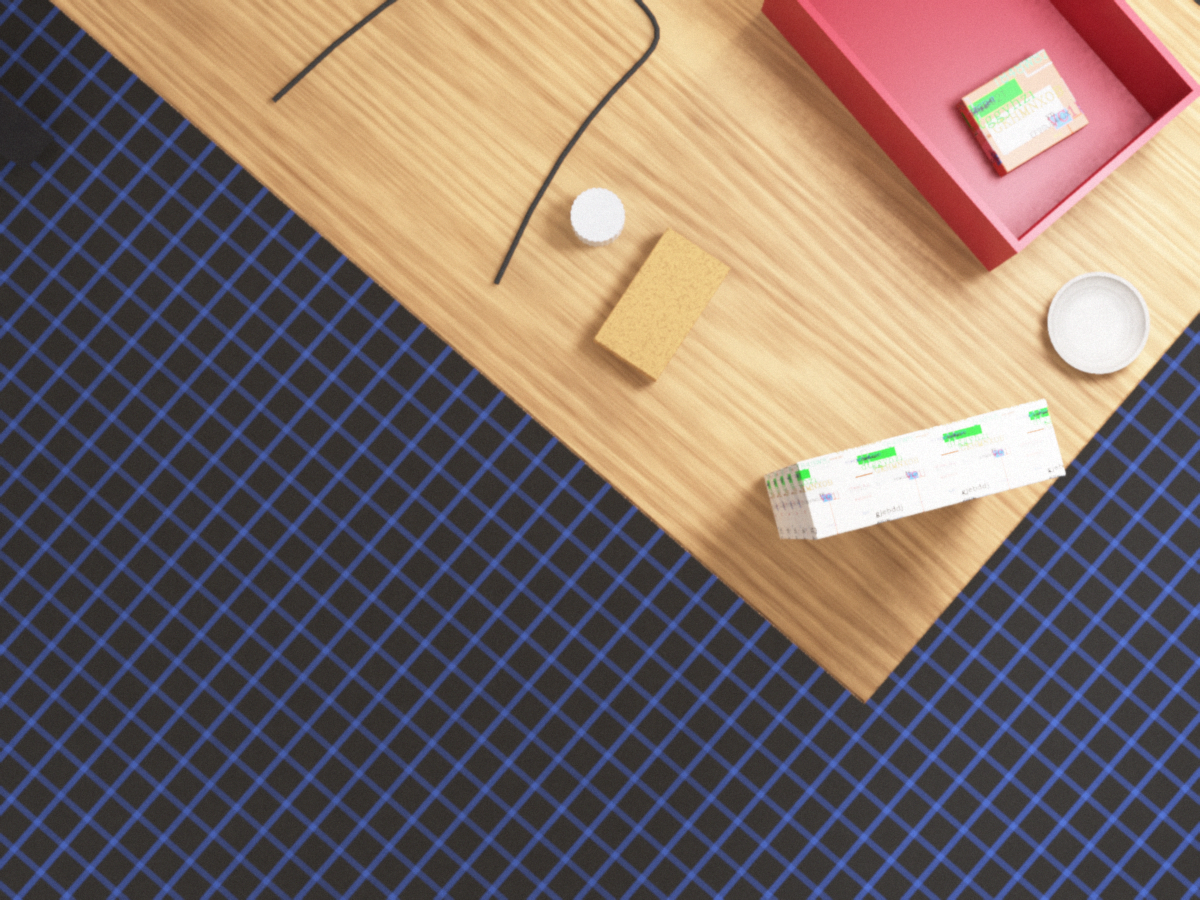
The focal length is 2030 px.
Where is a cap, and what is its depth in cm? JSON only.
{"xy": [597, 217], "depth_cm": 171.4}
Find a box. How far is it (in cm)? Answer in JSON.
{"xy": [915, 472], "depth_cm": 144.1}
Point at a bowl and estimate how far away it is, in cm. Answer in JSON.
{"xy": [1098, 322], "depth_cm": 173.8}
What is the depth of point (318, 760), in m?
2.590
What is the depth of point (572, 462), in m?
2.605
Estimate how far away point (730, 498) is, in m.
1.736
